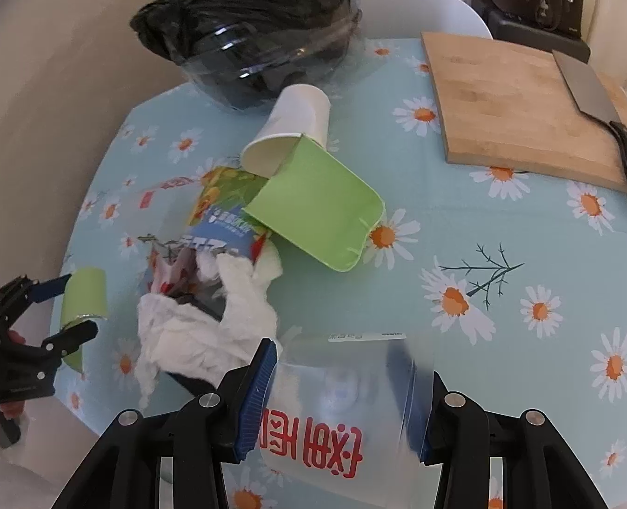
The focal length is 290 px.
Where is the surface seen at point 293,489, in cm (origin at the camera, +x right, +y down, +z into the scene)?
(-1.8, 18.2, 16.7)

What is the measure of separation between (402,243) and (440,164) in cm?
8.7

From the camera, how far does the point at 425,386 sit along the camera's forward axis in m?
0.073

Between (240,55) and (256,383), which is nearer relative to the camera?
(256,383)

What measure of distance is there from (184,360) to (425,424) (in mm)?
141

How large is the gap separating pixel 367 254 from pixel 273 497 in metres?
0.216

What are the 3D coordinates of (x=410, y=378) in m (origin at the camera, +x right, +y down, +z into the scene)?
(0.029, 0.037, 0.076)

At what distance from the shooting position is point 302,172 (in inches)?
7.87

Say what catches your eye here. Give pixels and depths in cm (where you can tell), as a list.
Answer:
- desk (514,244): 18.8 cm
- clear plastic cup (343,412)
- crumpled tissue (203,328): 16.2 cm

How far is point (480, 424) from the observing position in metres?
0.056

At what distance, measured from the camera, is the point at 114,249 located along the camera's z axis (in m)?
0.320

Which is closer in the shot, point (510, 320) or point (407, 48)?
point (510, 320)

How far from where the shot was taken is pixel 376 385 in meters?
0.077

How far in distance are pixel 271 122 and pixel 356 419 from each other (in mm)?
243

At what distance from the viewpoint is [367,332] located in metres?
0.199

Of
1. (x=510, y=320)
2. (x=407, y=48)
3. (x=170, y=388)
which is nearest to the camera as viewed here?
(x=510, y=320)

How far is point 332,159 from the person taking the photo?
200mm

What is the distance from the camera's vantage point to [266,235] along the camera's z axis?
211mm
